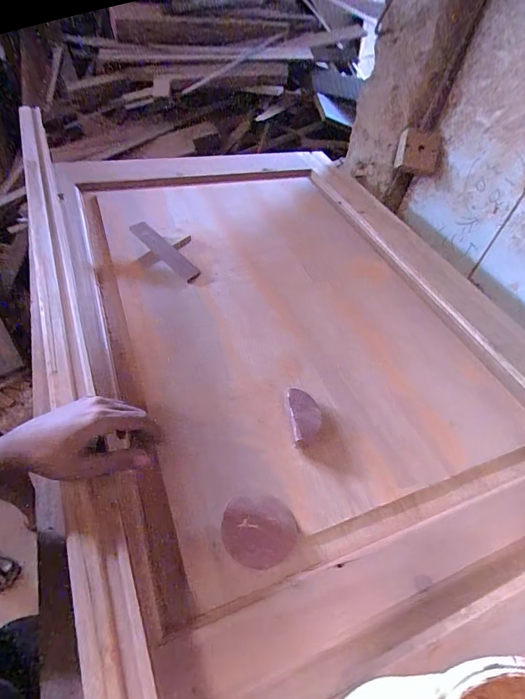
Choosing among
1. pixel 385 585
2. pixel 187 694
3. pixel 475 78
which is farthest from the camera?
pixel 475 78

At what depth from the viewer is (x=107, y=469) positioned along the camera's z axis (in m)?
0.372

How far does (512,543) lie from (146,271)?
2.235 feet

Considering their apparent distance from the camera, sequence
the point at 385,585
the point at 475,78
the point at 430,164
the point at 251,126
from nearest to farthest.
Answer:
1. the point at 385,585
2. the point at 475,78
3. the point at 430,164
4. the point at 251,126

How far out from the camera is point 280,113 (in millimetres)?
1498

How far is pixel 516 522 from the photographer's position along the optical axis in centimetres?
46.9

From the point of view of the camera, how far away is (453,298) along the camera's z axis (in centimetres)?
78.9

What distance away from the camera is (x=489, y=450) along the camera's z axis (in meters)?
0.534

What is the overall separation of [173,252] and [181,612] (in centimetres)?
59.8

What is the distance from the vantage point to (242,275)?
0.736 meters

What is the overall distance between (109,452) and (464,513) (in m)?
0.416

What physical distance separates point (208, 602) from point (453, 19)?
1.255 meters

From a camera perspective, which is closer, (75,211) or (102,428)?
(102,428)

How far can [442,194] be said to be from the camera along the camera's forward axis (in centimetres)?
104.5

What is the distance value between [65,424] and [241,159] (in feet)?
3.129

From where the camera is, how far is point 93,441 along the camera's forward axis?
0.367 m

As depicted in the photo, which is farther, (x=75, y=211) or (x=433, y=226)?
(x=433, y=226)

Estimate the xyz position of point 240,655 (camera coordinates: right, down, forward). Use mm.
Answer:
(-21, 282, 352)

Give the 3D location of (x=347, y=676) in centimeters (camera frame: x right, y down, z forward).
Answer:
(7.7, 29.8, 34.9)

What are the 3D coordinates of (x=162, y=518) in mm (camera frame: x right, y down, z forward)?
(-101, 171, 386)

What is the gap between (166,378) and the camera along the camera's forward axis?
1.890 ft

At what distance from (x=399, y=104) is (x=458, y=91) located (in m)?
0.177

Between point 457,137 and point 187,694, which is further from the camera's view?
point 457,137
